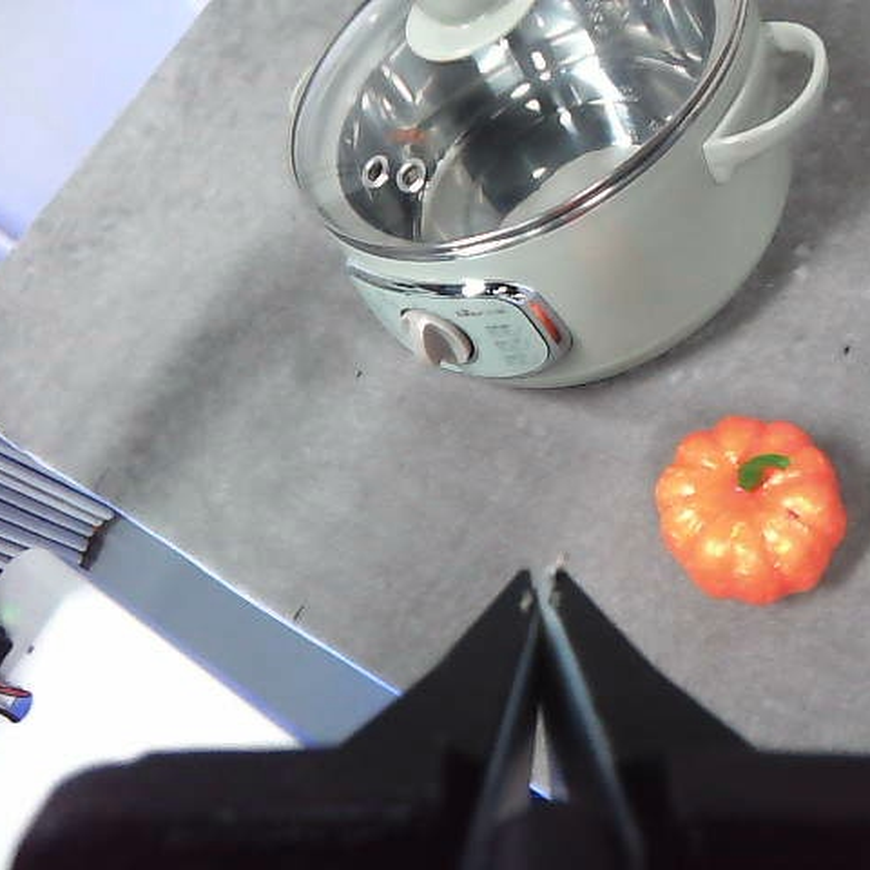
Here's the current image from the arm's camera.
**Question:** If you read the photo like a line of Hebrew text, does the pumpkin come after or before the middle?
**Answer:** before

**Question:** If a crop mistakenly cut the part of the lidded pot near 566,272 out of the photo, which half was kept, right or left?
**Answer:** left

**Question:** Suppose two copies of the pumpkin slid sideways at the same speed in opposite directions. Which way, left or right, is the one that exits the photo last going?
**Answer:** left

